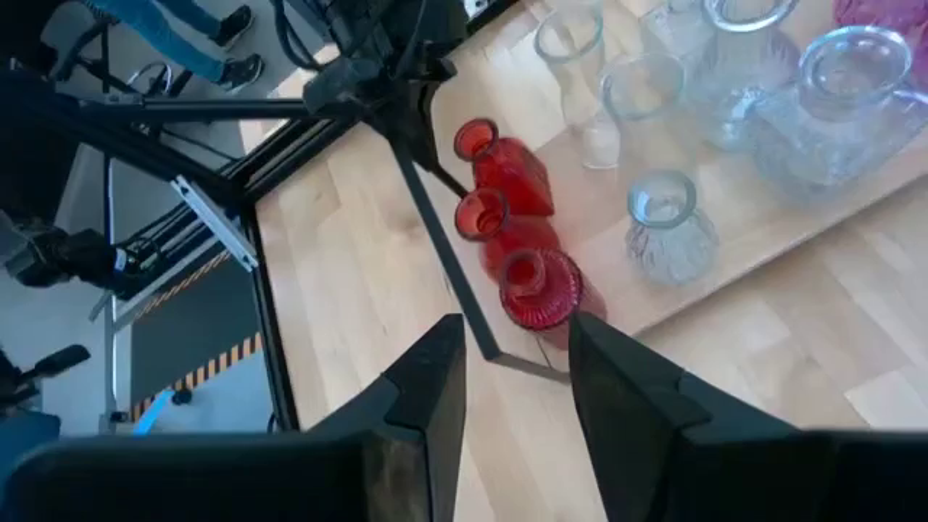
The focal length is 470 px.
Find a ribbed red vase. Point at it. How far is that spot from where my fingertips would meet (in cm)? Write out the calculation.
Where the fingertips would meet: at (508, 340), depth ≈ 10.9 cm
Ribbed red vase: at (511, 171), depth ≈ 35.4 cm
Forward = object depth − fingertip depth = 35.4 − 10.9 = 24.5 cm
Right of the fingertips ≈ 2.6 cm
Down from the fingertips ≈ -8.4 cm
Straight-line distance = √(forward² + right² + down²) = √(24.5² + 2.6² + (-8.4)²) = 26.0 cm
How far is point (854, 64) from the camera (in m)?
0.254
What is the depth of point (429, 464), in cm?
6.4
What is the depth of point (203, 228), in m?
0.707
